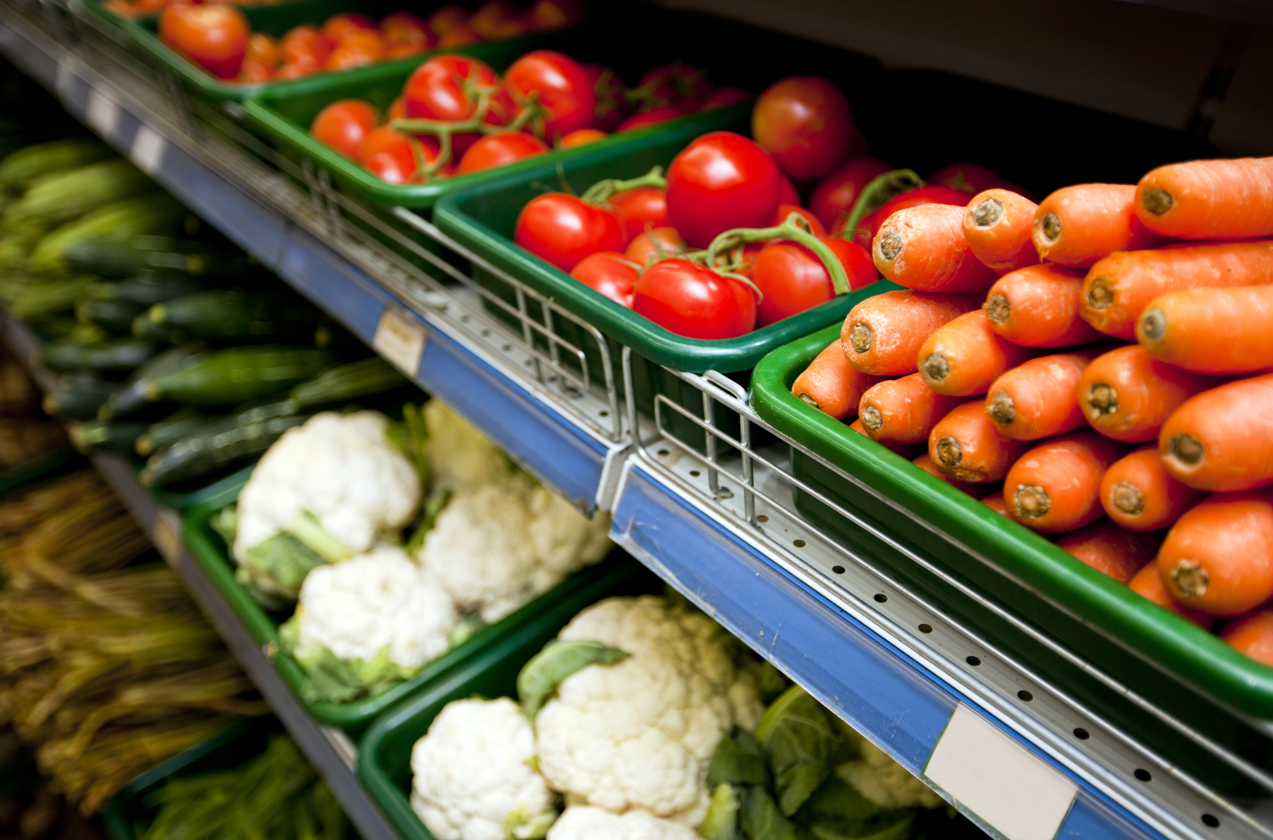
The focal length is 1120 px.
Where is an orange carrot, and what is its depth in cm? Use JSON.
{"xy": [896, 328], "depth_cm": 47.4}
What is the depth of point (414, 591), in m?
0.795
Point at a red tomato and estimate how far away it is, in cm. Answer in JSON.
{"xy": [803, 276], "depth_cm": 58.1}
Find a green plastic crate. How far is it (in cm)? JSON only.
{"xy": [430, 669], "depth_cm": 74.4}
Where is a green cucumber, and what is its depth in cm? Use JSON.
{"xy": [214, 449], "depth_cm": 95.0}
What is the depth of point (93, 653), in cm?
105.3
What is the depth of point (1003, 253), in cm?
45.4
